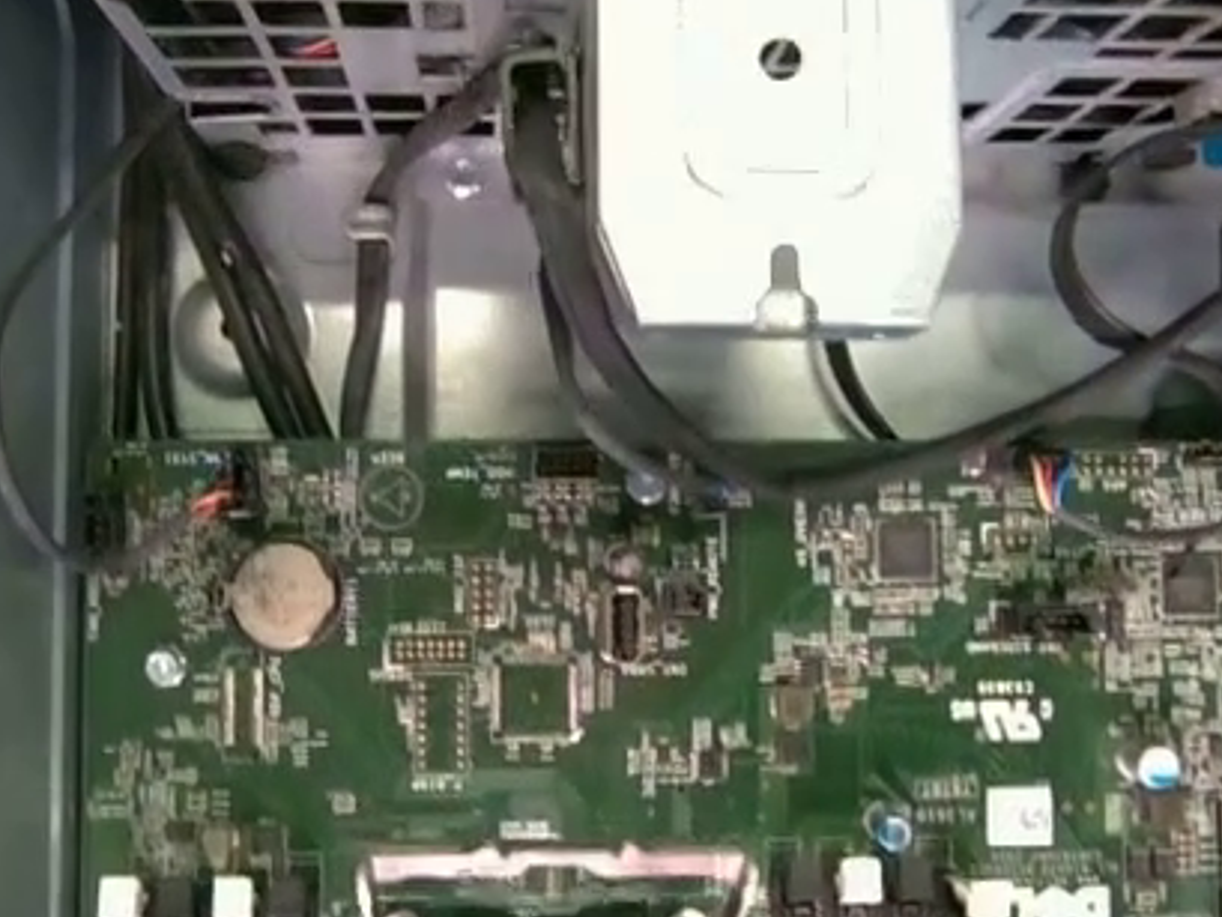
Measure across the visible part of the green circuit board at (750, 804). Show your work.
True span ≈ 22.4 cm
Endpoints: (84, 786), (1216, 817)
Span in the image = √((1216 − 84)² + (817 − 786)²) = 1132 px
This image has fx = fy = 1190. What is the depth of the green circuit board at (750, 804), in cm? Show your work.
Distance = focal length × true span ÷ span in the image = 1190 × 22.4 ÷ 1132 = 23.5 cm
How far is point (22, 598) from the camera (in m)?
0.21
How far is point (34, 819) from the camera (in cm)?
21.3
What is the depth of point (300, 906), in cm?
21.1
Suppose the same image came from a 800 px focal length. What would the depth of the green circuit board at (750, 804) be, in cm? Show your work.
Distance = focal length × true span ÷ span in the image = 800 × 22.4 ÷ 1132 = 15.8 cm
